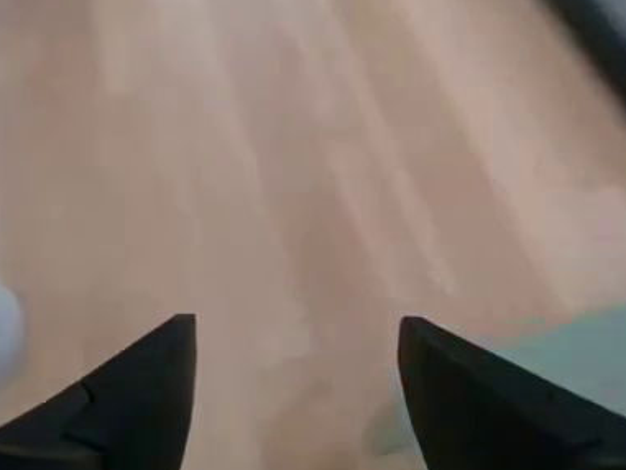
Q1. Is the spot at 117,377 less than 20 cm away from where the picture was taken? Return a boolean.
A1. True

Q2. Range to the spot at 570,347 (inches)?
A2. 7.0 in

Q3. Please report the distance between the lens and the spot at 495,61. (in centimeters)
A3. 40.0 cm

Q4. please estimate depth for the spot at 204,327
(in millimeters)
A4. 323 mm

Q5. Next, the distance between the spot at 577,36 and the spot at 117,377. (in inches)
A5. 16.7 in

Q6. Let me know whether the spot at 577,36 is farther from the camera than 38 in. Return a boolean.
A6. False

